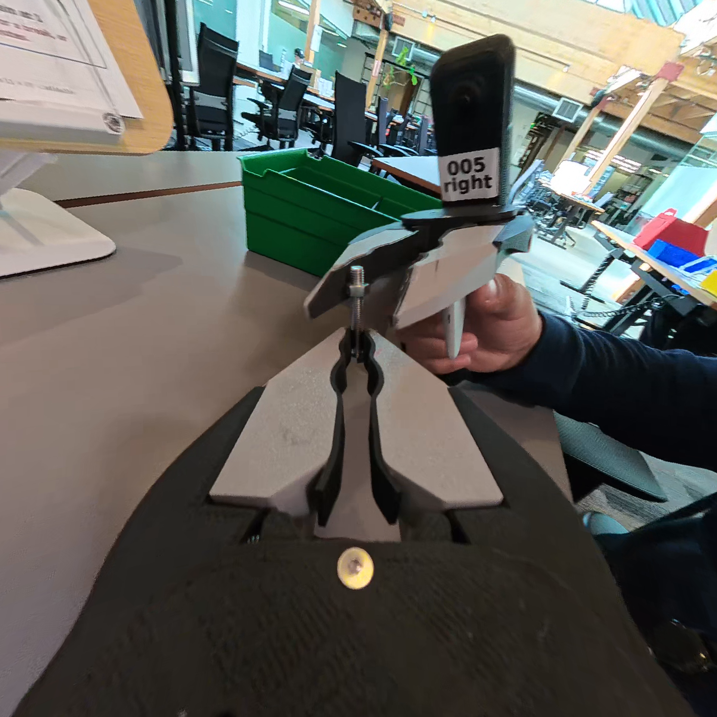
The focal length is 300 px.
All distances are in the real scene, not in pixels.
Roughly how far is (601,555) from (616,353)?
28.8cm

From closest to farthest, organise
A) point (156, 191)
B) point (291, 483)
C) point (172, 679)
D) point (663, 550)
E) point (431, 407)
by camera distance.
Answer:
point (172, 679) → point (291, 483) → point (431, 407) → point (663, 550) → point (156, 191)

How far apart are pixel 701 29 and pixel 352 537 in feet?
24.797

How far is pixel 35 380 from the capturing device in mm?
186

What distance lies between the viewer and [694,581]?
0.233 m

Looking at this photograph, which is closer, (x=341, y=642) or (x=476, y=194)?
(x=341, y=642)

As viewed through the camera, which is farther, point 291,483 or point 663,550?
point 663,550

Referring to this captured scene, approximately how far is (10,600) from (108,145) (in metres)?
0.290

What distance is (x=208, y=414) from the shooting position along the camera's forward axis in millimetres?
204

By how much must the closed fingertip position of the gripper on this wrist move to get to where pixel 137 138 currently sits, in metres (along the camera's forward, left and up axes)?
(0.102, 0.186, 0.171)

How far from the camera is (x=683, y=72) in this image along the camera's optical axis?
4.545 m

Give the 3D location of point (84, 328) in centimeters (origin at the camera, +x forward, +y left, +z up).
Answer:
(22.5, 20.5, 2.3)

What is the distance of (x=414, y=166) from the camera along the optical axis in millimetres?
1867

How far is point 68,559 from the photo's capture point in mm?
132

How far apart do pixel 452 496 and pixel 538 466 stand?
2.3cm

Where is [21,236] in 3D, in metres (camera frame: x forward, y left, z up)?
(0.275, 0.308, 0.112)

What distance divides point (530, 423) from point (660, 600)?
0.155 m

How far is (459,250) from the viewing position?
0.126m

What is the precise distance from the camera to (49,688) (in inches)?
1.62

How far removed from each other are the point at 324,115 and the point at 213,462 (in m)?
5.200

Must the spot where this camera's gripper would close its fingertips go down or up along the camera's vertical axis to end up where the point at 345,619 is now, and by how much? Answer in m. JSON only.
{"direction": "down", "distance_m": 0.053}

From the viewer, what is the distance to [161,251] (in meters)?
0.330

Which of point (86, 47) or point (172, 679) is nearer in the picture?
point (172, 679)

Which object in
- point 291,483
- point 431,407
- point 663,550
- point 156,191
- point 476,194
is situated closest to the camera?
point 291,483

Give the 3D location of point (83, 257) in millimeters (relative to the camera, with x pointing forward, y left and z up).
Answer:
(277, 254, 93)

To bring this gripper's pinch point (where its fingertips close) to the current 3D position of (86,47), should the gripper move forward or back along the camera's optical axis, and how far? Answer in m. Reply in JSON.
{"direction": "forward", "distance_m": 0.065}

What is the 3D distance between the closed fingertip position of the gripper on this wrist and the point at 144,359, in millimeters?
171
